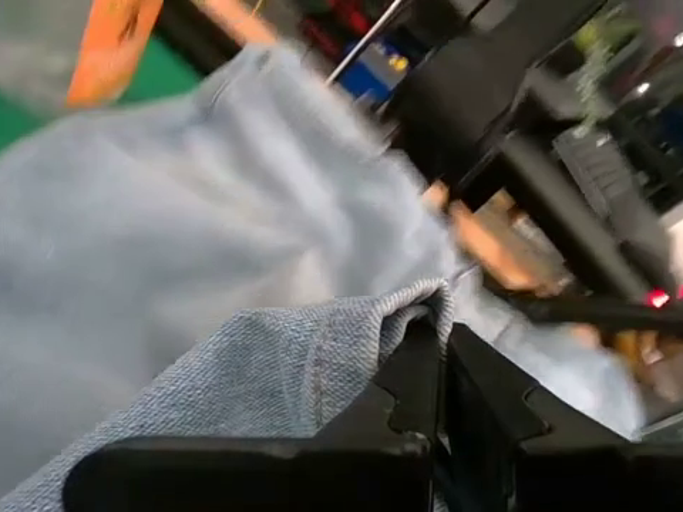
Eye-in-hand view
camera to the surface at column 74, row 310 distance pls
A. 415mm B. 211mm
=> B. 211mm
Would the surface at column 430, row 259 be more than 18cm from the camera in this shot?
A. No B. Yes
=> B. Yes
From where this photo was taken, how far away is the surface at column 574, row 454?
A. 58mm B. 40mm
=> B. 40mm
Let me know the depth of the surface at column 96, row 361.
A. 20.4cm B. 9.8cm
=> A. 20.4cm
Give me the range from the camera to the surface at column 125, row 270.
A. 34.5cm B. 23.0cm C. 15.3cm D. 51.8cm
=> B. 23.0cm
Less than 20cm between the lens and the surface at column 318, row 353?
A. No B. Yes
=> B. Yes
